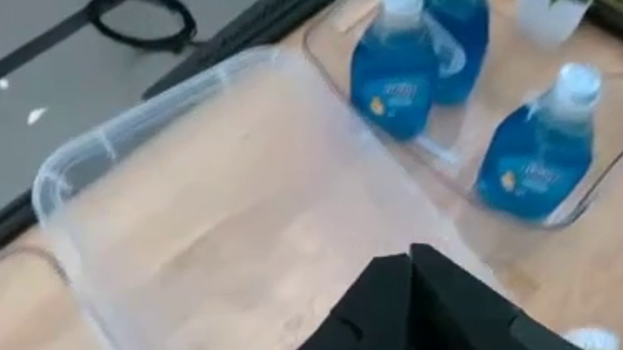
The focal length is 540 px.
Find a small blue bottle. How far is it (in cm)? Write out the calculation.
Pixel: (397, 55)
Edge pixels: (355, 49), (439, 64)
Span in the image = √((439 − 355)² + (64 − 49)²) = 85 px
Real span ≈ 6.9 cm
Depth = focal length × real span ÷ span in the image = 540 × 6.9 ÷ 85 = 43.8 cm
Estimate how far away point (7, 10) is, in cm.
179.2
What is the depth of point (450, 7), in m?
0.433
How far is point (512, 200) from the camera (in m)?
0.445
